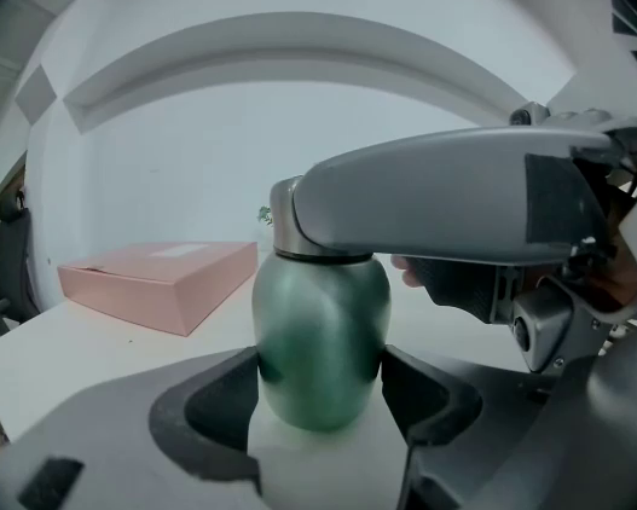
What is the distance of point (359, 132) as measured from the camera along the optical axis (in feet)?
1.674

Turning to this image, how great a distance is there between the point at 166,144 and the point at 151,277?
62.3cm

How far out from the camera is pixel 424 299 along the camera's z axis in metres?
0.251

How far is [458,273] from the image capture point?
0.306 feet

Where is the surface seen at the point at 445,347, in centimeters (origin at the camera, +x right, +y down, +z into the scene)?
(12.6, 9.1, 14.6)

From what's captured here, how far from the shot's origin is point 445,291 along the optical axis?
99 mm

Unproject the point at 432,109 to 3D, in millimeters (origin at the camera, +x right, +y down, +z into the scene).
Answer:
(415, -538, 502)

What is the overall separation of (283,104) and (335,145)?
21.4cm

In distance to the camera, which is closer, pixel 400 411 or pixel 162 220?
pixel 400 411

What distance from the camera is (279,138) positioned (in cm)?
49.8

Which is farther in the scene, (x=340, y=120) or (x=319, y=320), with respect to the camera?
(x=340, y=120)

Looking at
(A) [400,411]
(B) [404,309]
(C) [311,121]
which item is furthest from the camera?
(C) [311,121]

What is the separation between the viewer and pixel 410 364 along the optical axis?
6.1cm

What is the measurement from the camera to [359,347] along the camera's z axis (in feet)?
0.220

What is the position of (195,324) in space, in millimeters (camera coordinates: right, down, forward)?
(-132, 74, 165)

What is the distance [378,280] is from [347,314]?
0.019 metres

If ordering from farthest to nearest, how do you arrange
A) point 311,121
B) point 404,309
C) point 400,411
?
point 311,121
point 404,309
point 400,411

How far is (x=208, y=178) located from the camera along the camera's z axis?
0.502m

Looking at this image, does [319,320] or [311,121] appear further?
[311,121]

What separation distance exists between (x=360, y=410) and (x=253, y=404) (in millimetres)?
62

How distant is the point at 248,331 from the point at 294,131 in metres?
0.562

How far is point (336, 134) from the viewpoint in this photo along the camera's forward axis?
0.508 metres

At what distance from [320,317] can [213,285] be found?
194mm
